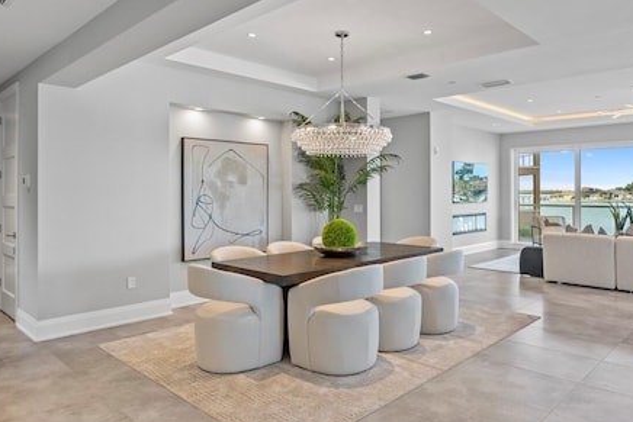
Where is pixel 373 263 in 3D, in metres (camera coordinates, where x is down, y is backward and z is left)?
(0.46, -4.22, -0.52)

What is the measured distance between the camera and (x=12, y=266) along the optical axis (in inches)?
218

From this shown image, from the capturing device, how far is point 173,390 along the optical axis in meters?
3.43

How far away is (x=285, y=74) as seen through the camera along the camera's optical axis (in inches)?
237

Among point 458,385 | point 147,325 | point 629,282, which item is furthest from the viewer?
point 629,282

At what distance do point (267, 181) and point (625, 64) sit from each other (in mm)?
4457

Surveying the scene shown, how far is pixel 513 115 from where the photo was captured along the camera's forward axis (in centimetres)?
929

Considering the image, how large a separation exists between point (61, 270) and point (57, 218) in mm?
511

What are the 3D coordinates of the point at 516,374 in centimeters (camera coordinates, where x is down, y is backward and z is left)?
(122, -345, -149)

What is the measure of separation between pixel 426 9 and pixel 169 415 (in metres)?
3.71

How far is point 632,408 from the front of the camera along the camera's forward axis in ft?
9.44

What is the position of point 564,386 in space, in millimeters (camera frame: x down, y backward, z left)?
(1223, -3220, -1730)

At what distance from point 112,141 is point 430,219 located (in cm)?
508

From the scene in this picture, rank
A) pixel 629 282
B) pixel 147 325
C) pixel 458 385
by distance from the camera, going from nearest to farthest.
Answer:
pixel 458 385, pixel 147 325, pixel 629 282

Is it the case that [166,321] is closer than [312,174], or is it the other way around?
[166,321]

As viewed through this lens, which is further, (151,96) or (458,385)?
(151,96)

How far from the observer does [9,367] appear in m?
4.02

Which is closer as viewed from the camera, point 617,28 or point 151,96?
point 617,28

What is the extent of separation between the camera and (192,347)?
14.2 feet

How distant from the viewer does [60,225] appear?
4784mm

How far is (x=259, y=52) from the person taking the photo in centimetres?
533

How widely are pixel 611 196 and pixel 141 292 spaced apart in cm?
956

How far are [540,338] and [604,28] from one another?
9.10ft
